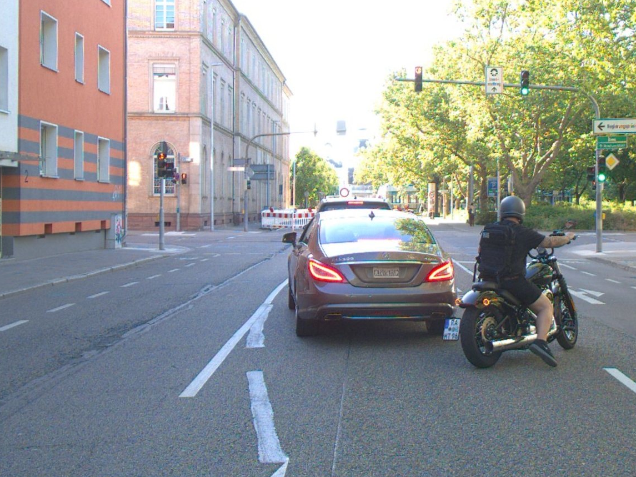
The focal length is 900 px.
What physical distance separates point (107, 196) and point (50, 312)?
1665 cm

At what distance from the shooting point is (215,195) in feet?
178

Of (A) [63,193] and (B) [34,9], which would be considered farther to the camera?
(A) [63,193]

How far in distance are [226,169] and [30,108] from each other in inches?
1367

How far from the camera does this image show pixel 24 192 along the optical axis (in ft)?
74.0

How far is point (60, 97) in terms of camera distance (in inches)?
990

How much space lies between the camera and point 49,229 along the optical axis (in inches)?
973

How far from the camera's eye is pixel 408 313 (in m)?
9.57

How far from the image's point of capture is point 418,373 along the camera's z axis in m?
8.17

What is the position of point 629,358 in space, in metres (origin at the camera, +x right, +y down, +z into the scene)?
(3.15, 1.17, 8.94)

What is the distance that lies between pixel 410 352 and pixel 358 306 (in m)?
0.73

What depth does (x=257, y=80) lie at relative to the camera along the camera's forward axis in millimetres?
71213

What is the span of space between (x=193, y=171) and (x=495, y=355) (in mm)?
41167

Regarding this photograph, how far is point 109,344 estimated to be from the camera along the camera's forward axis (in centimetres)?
1037

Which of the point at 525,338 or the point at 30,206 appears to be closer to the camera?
the point at 525,338

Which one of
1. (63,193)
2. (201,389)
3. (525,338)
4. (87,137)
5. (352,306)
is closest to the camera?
(201,389)

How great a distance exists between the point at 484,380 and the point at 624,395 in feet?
3.96

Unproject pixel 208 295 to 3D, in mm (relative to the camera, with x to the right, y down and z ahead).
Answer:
(-1867, 930, 15629)

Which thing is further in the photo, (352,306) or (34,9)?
(34,9)

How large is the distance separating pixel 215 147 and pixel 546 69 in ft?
64.6

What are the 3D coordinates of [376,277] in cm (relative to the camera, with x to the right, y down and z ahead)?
(64, 40, 967)

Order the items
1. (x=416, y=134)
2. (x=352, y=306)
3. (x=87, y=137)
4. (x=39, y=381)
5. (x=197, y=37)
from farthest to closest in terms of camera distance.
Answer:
(x=416, y=134)
(x=197, y=37)
(x=87, y=137)
(x=352, y=306)
(x=39, y=381)

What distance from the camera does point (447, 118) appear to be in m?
68.9
